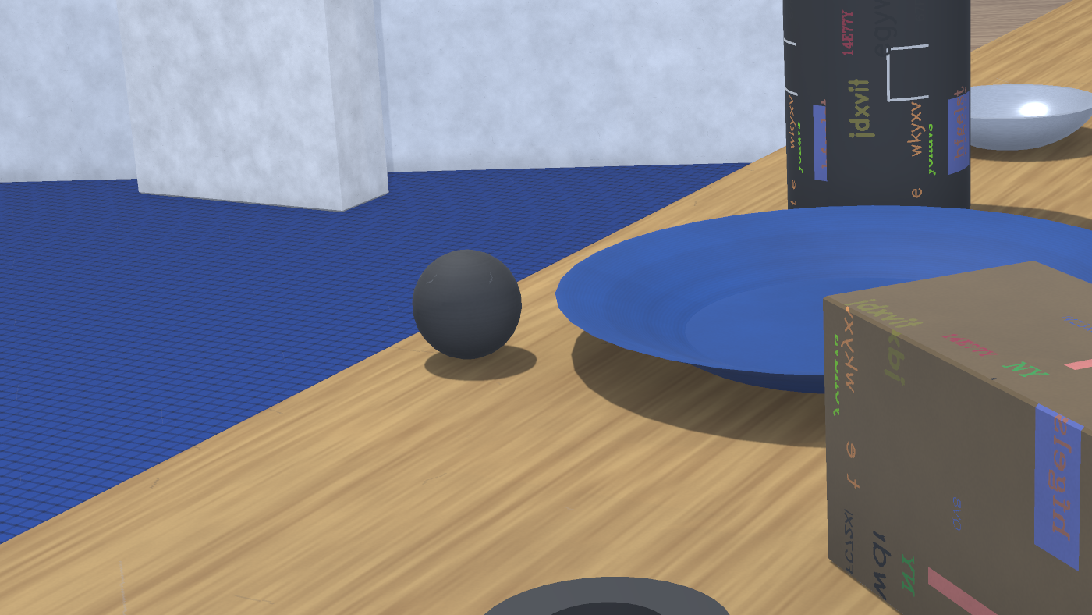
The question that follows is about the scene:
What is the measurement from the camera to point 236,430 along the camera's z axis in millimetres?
694

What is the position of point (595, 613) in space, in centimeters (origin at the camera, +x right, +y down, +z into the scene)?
(1.2, 7.5, 50.3)

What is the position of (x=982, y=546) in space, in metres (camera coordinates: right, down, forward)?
(0.102, 0.056, 0.485)

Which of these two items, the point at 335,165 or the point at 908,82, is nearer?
the point at 908,82

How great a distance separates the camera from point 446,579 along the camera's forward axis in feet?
1.859

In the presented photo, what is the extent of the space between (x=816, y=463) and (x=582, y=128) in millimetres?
3325

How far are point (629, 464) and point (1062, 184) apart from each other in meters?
0.392

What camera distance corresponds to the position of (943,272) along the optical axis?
0.804 m

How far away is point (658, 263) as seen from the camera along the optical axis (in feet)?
2.651

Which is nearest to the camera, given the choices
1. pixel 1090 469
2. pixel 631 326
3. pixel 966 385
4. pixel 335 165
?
pixel 1090 469

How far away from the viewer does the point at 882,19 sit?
847mm

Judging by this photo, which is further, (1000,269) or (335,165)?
(335,165)

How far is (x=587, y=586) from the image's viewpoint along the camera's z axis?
511mm

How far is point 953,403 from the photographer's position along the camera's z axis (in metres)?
0.487

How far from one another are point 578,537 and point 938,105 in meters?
0.348

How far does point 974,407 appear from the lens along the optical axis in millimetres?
478

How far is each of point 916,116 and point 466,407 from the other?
26.5 cm

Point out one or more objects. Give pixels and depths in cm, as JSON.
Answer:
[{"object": "plate", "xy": [785, 278], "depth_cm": 81.3}, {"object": "bowl", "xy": [1026, 106], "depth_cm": 107.2}]
